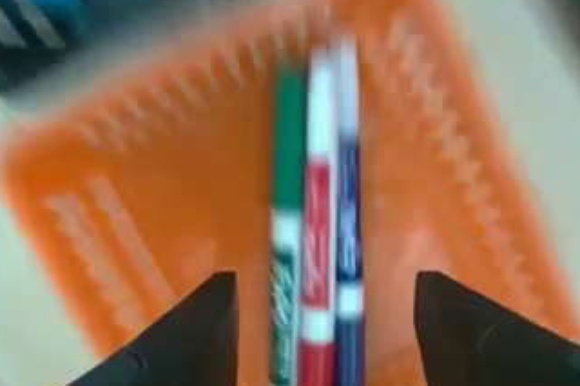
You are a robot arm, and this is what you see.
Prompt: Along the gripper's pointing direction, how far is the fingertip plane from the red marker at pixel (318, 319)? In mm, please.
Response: 65 mm

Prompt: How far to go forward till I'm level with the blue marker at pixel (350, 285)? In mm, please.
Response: 72 mm

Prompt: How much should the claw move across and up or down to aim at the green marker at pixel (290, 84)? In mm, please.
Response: left: 4 mm, up: 21 mm

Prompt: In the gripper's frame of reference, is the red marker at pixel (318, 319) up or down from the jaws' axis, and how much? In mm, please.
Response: down: 49 mm

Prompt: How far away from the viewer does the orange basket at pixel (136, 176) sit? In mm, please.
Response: 195 mm

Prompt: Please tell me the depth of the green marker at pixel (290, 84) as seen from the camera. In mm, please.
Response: 187 mm

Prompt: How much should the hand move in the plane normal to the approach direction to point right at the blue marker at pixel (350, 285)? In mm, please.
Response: right: 15 mm, down: 40 mm

